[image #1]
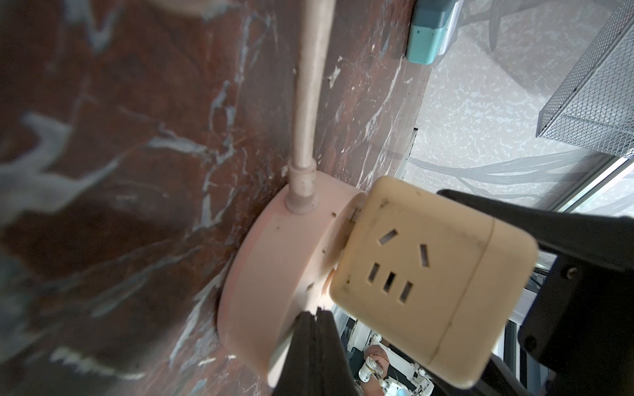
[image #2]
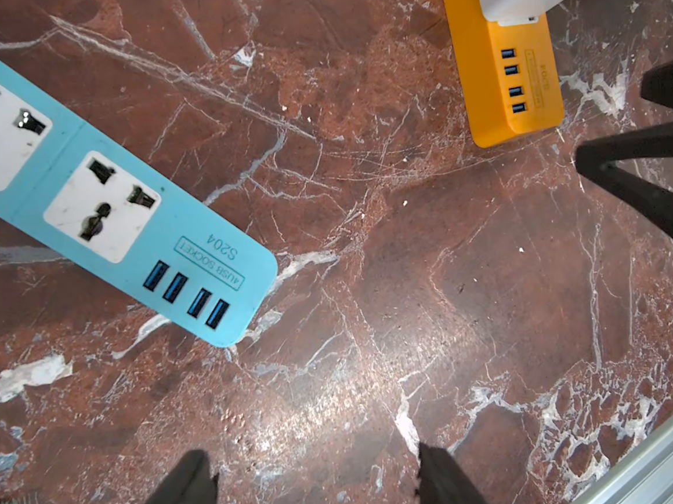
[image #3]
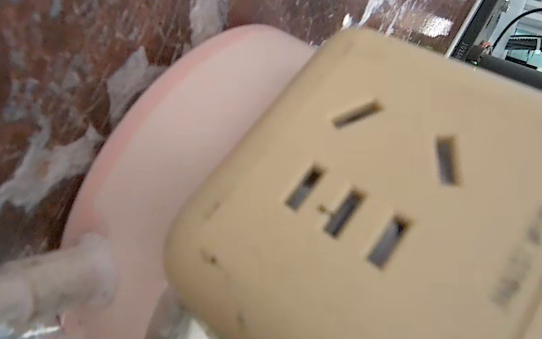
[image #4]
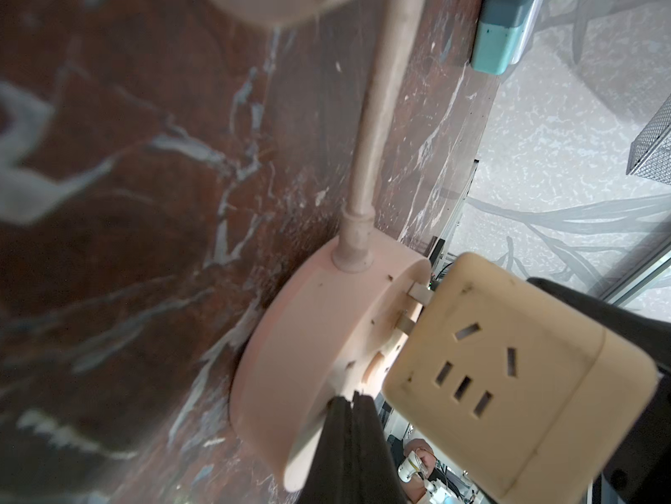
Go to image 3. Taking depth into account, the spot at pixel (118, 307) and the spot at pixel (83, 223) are 1.8 cm apart.
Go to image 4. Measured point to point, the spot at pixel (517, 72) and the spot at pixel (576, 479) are 56.8 cm apart.
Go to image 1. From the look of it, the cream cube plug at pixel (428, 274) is 7.8 cm from the camera.
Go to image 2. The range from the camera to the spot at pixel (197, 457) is 8.8 cm.
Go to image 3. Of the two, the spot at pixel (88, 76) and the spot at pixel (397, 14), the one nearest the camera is the spot at pixel (88, 76).
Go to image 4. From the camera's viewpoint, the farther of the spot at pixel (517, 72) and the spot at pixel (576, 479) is the spot at pixel (517, 72).
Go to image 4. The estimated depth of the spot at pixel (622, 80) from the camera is 38.6 cm.
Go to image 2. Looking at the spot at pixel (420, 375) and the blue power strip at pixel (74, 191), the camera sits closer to the blue power strip at pixel (74, 191).
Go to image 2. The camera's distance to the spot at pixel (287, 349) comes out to 21.9 cm.
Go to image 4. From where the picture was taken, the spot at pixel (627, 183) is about 45.8 cm away.
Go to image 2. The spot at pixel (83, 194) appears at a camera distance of 15.6 cm.
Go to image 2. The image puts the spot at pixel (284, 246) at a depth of 21.9 cm.
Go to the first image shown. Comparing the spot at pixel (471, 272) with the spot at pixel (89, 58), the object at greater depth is the spot at pixel (471, 272).
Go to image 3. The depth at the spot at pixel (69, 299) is 8.3 cm.
